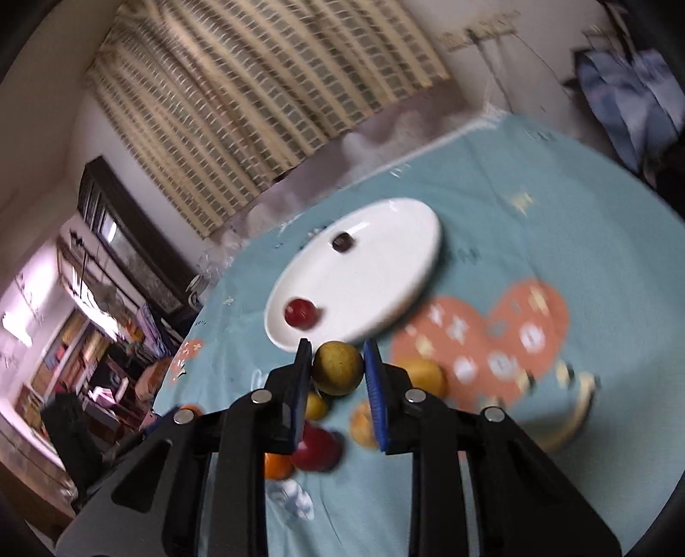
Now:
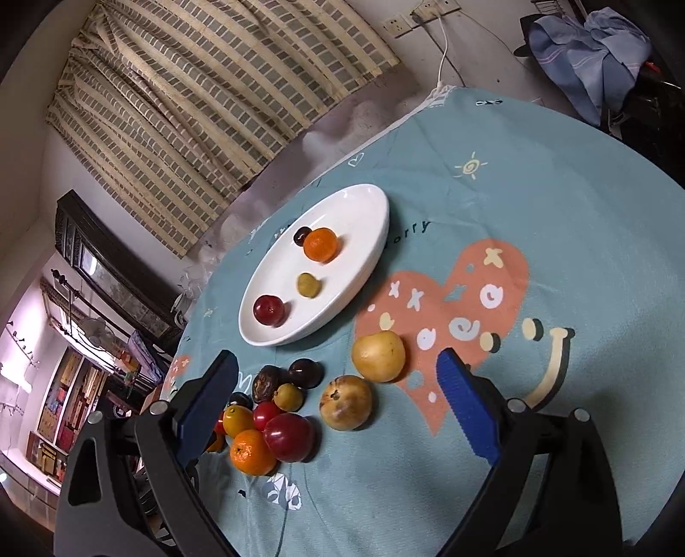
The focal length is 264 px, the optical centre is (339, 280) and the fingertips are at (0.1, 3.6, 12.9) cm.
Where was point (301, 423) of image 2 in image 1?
[327, 436]
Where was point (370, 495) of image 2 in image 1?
[388, 516]
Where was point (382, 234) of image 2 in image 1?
[431, 256]
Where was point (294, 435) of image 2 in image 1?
[317, 446]
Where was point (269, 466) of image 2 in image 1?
[283, 471]
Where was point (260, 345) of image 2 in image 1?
[287, 348]
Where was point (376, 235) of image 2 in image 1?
[424, 256]
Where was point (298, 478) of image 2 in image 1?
[312, 488]
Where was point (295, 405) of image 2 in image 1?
[318, 414]
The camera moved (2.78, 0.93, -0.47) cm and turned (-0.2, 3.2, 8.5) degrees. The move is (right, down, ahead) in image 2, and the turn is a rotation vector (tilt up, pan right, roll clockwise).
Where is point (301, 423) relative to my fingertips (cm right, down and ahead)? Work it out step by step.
Same point in image 1: (327, 436)
Lens distortion: too large to triangulate
Depth by eye ≈ 17.9 cm
Right of the camera ≈ -2.9 cm
Down from the camera ≈ 11.0 cm
Offset = (right, down, depth) - fingertips = (-2.9, 11.0, 17.9) - (0.1, 3.6, 12.9) = (-3.0, 7.4, 5.0) cm
Is that point where the fingertips would close? no
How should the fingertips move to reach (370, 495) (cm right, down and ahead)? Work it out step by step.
Same point in image 1: (388, 516)
Lens distortion: too large to triangulate
Depth by eye ≈ 12.7 cm
Right of the camera ≈ 2.1 cm
Down from the camera ≈ 14.0 cm
Offset = (right, down, depth) - fingertips = (2.1, 14.0, 12.7) - (0.1, 3.6, 12.9) = (2.0, 10.4, -0.2) cm
Is that point where the fingertips would close? no
